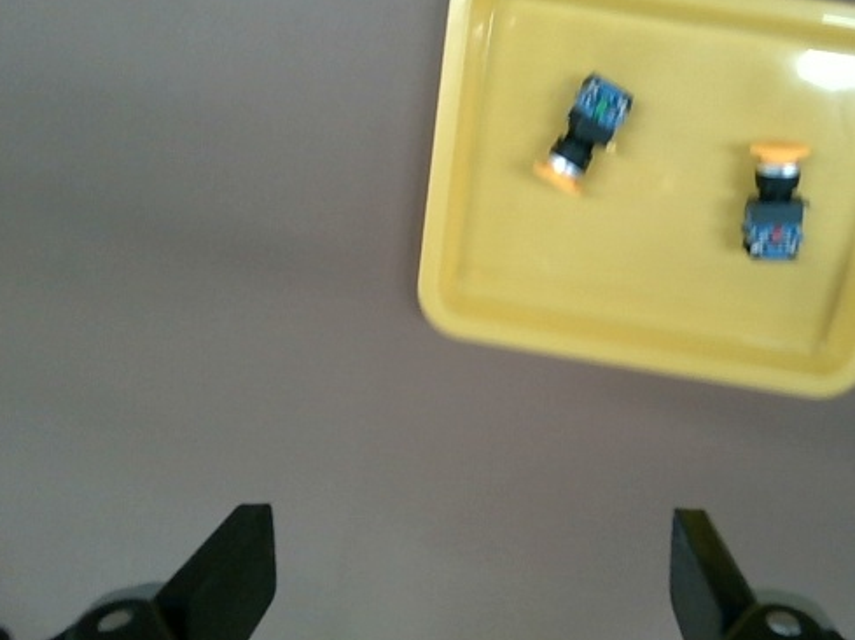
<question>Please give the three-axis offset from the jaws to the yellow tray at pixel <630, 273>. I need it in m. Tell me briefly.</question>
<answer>Roughly 0.094 m right, 0.022 m up and 0.351 m forward.</answer>
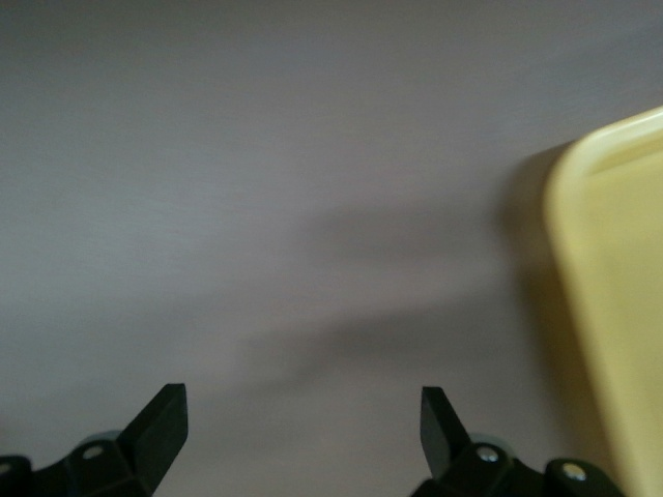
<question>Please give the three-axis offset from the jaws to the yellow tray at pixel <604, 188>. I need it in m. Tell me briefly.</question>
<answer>Roughly 0.165 m right, 0.087 m up and 0.071 m forward.</answer>
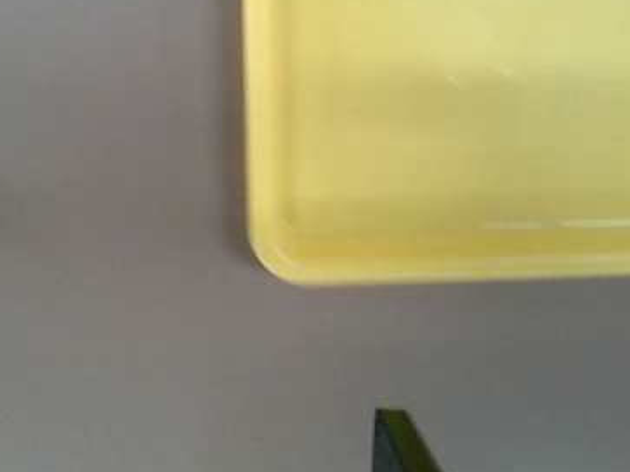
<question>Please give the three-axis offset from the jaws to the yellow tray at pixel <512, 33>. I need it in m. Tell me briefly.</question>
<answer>Roughly 0.193 m right, 0.119 m up and 0.270 m forward.</answer>
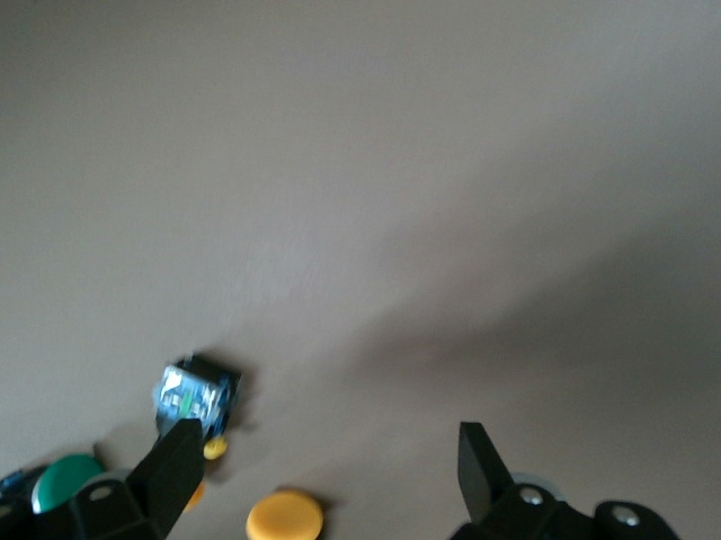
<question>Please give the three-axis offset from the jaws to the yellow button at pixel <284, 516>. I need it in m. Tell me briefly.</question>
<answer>Roughly 0.030 m left, 0.077 m down and 0.056 m forward.</answer>
